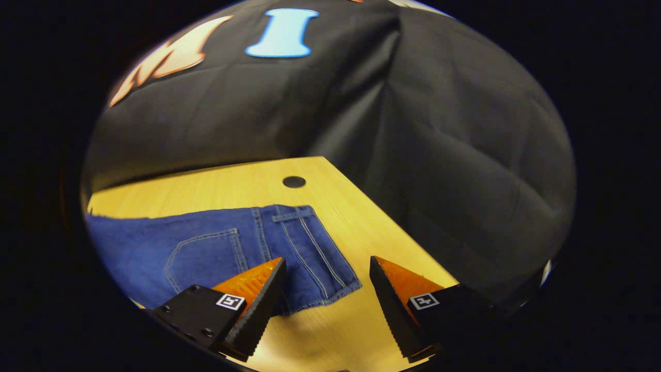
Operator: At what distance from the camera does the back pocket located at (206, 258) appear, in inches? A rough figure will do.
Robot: 6 in.
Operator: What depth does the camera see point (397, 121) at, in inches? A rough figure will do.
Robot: 22 in.
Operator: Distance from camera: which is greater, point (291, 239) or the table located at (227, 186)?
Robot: The table located at (227, 186).
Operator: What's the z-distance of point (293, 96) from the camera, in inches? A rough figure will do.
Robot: 16 in.
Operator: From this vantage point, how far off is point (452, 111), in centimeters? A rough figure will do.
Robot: 38 cm.
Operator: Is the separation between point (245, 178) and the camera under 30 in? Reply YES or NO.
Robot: YES.
